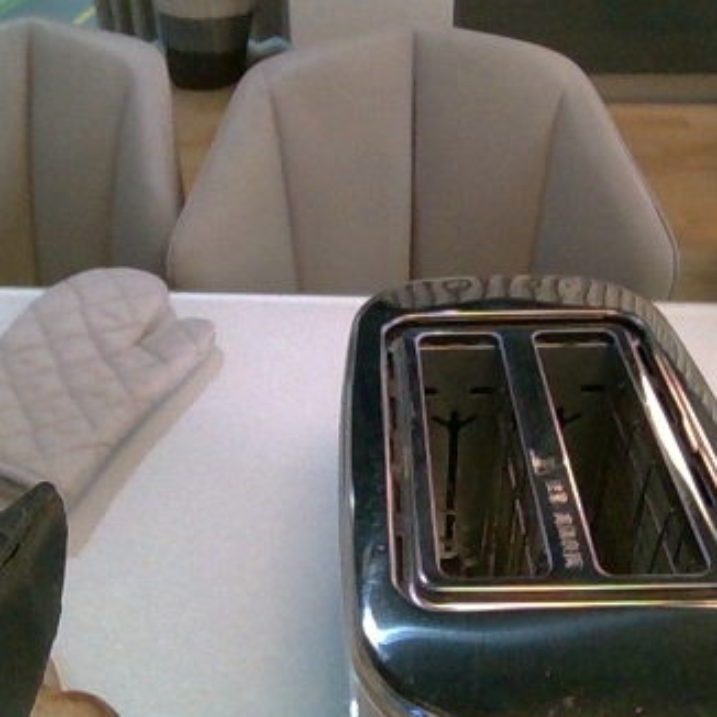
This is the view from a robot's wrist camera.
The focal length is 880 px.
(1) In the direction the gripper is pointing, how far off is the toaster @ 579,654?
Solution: The axial distance from the jaws to the toaster @ 579,654 is 10.0 centimetres.
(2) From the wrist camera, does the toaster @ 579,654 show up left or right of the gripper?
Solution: To grasp the toaster @ 579,654, the jaws have to slide right.
